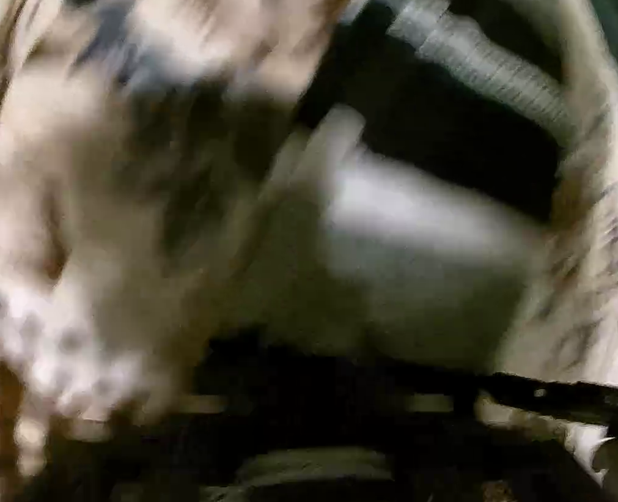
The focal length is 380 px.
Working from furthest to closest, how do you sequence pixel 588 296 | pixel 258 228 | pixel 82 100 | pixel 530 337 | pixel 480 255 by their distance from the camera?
pixel 588 296 → pixel 530 337 → pixel 480 255 → pixel 258 228 → pixel 82 100

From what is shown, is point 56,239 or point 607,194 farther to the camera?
point 607,194

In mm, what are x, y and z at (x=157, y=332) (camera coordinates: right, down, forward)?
(-69, 38, 158)

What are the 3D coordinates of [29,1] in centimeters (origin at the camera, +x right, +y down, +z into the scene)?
(-13.0, -11.4, 10.7)

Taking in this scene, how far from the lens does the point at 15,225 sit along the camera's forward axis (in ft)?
0.397

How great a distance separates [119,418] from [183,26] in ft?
0.618

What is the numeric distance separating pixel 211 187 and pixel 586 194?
1.406 ft

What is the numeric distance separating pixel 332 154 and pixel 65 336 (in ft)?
0.492

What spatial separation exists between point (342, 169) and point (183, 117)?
79 mm

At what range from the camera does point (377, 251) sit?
0.196 m

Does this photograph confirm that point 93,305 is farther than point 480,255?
No

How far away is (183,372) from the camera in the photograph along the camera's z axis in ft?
0.542

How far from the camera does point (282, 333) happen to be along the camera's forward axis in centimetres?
18.3

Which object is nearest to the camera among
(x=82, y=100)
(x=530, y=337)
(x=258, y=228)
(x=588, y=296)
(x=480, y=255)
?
(x=82, y=100)

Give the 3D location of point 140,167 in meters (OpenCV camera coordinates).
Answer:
(-0.072, -0.036, 0.147)

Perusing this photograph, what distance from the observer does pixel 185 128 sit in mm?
155

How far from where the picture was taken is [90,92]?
13.0 cm

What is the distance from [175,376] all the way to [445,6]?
292 mm

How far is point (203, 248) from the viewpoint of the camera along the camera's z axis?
0.543ft

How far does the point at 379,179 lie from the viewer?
7.33 inches

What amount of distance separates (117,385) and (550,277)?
374 millimetres

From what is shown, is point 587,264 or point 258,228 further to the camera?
point 587,264

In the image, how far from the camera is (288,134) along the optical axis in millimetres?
180
